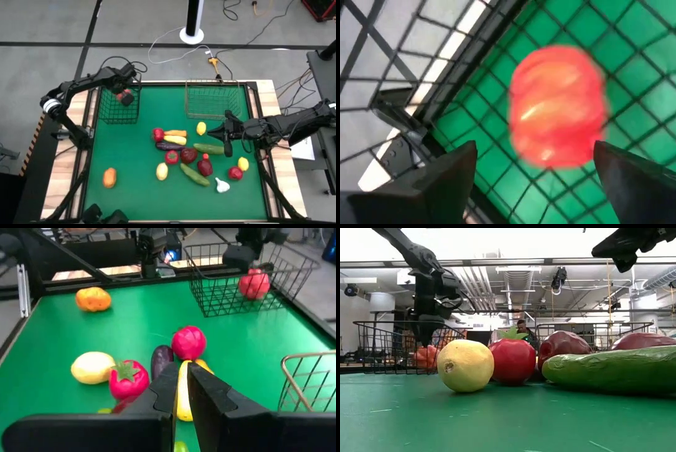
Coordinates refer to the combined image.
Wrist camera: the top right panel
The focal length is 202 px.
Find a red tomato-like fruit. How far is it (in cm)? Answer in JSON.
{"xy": [559, 107], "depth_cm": 12.4}
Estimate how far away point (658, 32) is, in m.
0.151
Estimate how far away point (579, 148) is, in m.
0.132
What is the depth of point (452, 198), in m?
0.076
